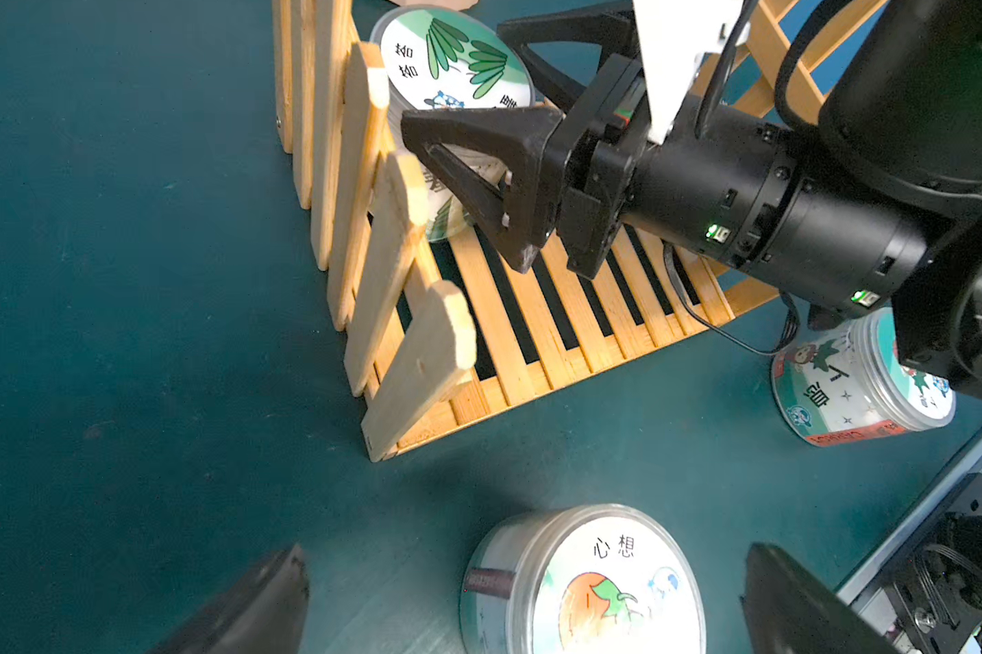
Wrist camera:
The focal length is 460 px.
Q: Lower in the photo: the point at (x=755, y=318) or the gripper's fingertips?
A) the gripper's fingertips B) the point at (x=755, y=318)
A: A)
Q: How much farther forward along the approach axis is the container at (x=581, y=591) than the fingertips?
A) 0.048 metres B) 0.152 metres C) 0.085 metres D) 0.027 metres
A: A)
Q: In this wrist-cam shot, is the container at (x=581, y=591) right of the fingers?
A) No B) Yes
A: B)
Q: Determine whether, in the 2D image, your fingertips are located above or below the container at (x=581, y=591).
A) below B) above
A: B)
